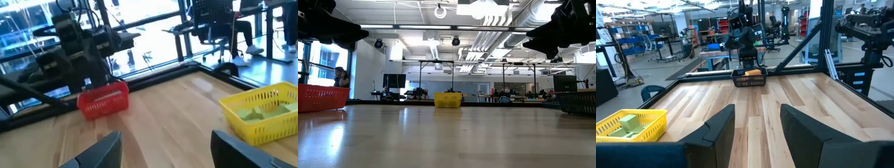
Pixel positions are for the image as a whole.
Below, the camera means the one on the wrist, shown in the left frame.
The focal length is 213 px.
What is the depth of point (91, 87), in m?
0.721
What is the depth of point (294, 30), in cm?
317.1
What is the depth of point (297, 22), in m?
3.108
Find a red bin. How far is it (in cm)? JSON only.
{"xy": [103, 102], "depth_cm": 61.5}
